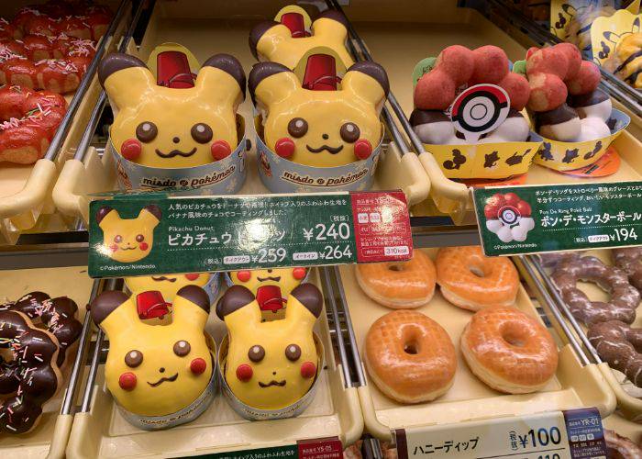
> Jaw opening for the pikachu donut at (173, 112)?
roughly 74 mm
> Jaw opening for the pink donut ball at (435, 91)?
roughly 32 mm
> Jaw opening for the glazed ring donut at (509, 350)?
roughly 80 mm
> The price tag at (243, 232) length?
I'd guess 178 mm.
> Can you tell how far the price tag at (243, 232) is from the camera?
Looks like 388 mm.
